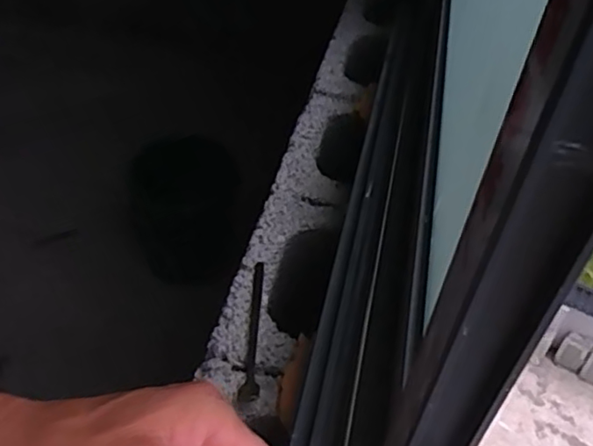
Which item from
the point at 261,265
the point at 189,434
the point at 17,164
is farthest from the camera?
the point at 17,164

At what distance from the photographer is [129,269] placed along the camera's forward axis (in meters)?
1.789

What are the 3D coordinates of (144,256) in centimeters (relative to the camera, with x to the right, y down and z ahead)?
(-45.2, 10.0, 178.0)

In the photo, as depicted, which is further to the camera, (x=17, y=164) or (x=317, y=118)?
(x=17, y=164)

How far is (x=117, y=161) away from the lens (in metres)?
1.669

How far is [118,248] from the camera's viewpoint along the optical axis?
1.743m

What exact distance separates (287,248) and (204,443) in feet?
0.983

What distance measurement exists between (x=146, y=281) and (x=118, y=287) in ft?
0.266

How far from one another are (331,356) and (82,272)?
147.6cm

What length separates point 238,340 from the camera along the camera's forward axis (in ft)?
1.490

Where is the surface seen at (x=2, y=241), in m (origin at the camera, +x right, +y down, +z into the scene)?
(-0.803, 0.051, 1.635)

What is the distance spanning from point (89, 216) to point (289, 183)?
1.243 m

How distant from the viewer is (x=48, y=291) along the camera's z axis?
1723 mm

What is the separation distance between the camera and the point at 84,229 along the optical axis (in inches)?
65.17

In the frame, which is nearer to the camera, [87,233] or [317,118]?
[317,118]

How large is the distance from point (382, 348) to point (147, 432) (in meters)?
0.227

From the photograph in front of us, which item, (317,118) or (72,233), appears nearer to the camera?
(317,118)

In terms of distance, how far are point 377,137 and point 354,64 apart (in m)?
0.201

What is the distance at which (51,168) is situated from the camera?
5.390 feet

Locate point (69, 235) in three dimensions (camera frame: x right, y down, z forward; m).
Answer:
(-0.630, 0.035, 1.665)

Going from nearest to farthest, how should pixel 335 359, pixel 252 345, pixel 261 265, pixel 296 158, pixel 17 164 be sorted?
pixel 335 359 → pixel 252 345 → pixel 261 265 → pixel 296 158 → pixel 17 164

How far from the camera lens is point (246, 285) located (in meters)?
0.493

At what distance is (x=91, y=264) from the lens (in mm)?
1733
